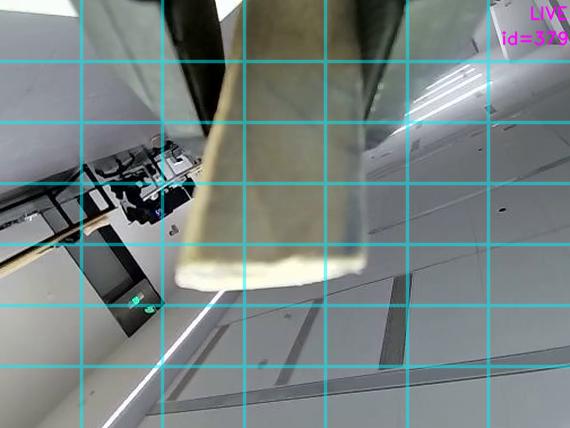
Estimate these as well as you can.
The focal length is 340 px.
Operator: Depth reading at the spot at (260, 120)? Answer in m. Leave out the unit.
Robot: 0.061
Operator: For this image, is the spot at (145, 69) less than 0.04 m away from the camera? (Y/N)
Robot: N
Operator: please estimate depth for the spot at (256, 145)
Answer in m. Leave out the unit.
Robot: 0.060
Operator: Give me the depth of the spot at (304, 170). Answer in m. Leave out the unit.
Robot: 0.060
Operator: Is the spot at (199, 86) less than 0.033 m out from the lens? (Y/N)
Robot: N
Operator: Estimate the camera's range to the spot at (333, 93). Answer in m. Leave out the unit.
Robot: 0.062
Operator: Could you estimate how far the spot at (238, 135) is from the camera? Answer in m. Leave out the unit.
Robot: 0.060
